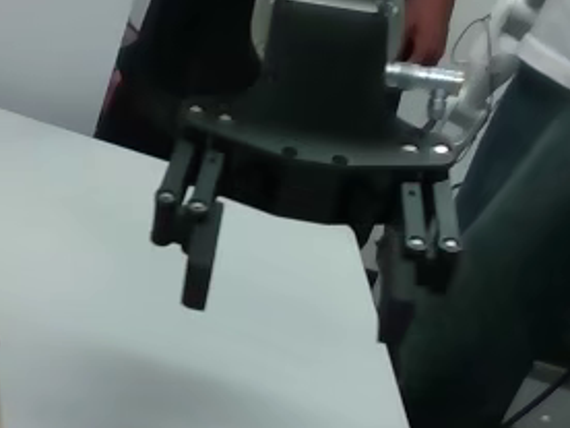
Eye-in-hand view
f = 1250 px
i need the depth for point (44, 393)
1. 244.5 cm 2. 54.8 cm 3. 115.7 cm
2
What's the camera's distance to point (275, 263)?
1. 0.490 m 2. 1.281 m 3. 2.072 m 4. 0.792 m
4
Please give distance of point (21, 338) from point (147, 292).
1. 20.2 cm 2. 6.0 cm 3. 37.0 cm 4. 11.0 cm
4
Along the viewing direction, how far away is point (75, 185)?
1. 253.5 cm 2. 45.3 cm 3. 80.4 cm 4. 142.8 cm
3
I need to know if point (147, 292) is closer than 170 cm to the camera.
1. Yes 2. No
1
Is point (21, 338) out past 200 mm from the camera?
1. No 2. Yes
2
